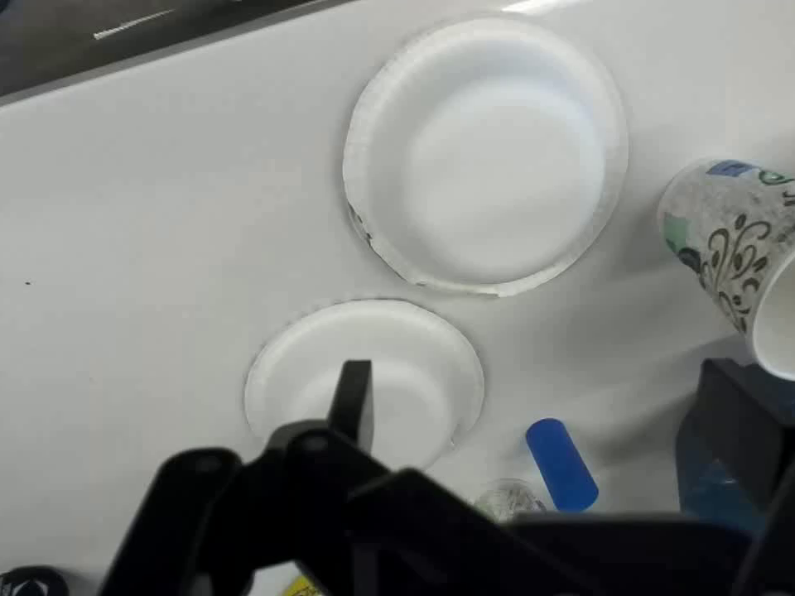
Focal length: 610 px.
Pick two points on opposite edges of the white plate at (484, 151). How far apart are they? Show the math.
Real size ≈ 15.8 cm
Opposite edges: (347, 139), (626, 168)
Size in the image = √((626 - 347)² + (168 - 139)²) = 281 px
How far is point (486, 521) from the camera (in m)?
0.09
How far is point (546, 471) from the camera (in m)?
0.39
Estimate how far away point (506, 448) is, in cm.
45.2
